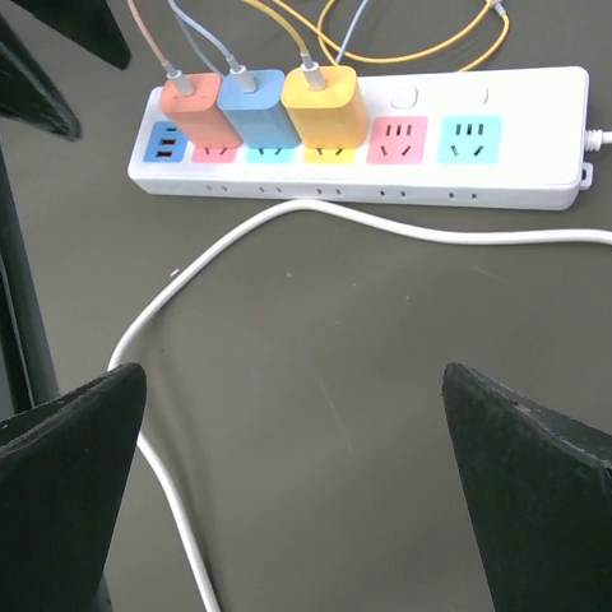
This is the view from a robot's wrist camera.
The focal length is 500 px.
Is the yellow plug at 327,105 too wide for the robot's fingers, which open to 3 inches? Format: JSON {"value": false}
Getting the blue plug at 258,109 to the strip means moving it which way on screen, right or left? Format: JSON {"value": "right"}
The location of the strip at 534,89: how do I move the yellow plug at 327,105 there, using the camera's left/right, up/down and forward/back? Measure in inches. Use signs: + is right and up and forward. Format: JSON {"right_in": 4.7, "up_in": 0.5, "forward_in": 0.3}
